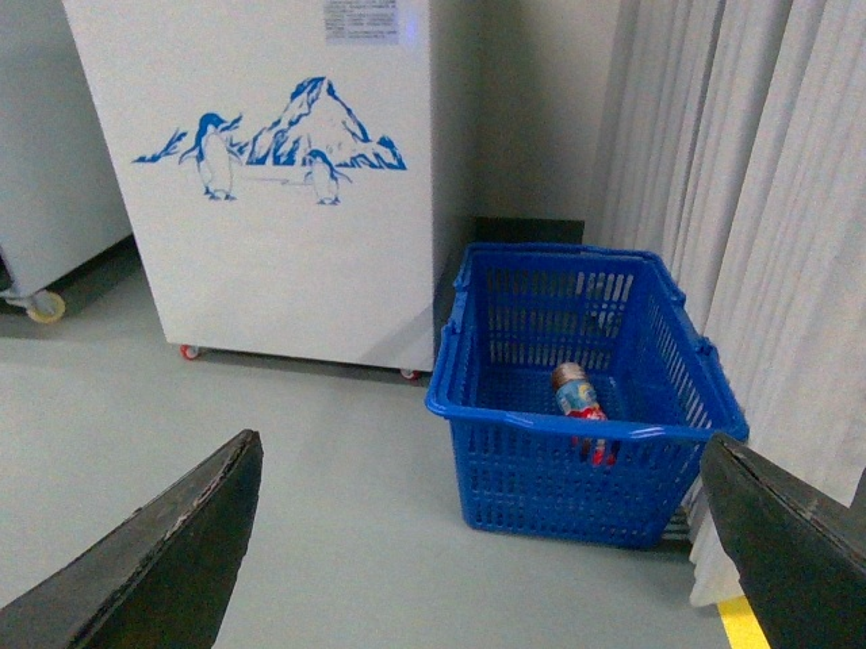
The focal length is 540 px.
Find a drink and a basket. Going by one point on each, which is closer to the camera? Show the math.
Drink: pixel (578, 396), depth: about 83.7 cm
Basket: pixel (543, 476), depth: about 63.6 cm
Compare the depths: 63.6 < 83.7
Closer to the camera: basket
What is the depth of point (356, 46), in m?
0.673
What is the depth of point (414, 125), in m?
0.714
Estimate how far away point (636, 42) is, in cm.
98.2
